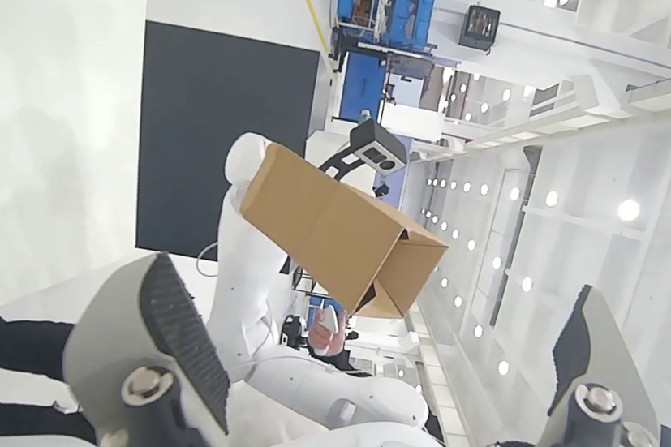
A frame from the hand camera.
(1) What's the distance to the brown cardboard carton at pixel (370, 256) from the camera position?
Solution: 299 millimeters.
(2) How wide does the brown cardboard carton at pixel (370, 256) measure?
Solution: 81 millimeters.
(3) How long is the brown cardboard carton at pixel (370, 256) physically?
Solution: 191 millimeters.
